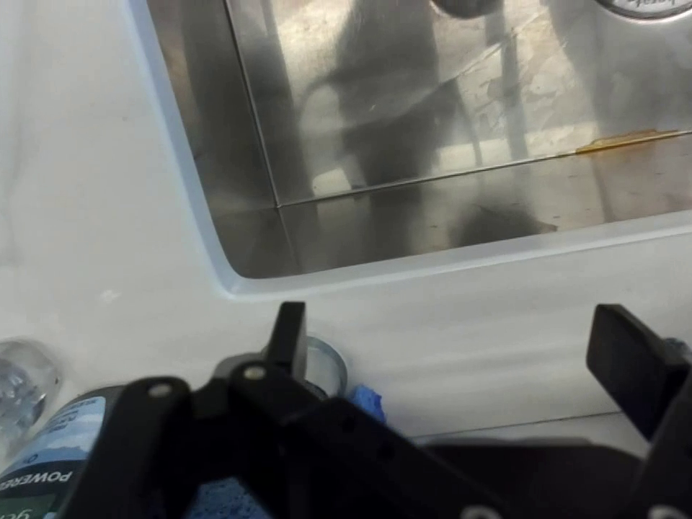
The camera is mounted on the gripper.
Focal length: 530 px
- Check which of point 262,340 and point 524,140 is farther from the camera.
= point 524,140
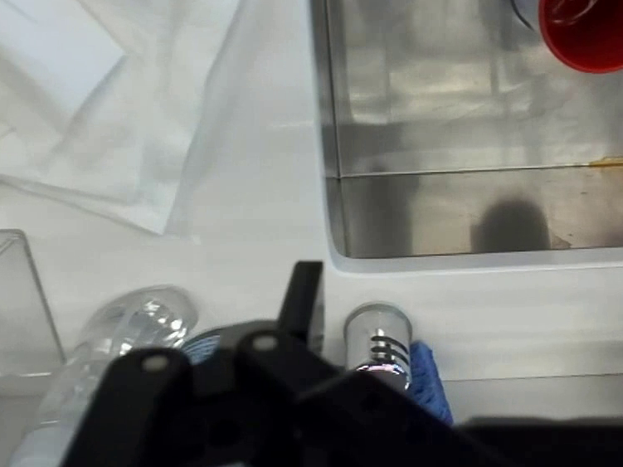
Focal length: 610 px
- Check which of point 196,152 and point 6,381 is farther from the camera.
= point 6,381
